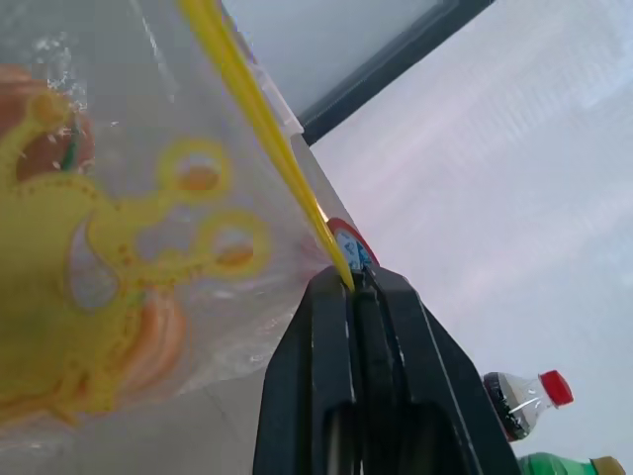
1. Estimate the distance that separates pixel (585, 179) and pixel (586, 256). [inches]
4.8 in
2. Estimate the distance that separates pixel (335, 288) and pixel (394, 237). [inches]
27.4 in
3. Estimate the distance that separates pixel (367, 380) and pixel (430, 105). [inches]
29.1 in
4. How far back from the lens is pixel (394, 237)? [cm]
75.6 cm
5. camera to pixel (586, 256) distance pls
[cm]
61.3 cm
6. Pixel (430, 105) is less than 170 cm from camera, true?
yes
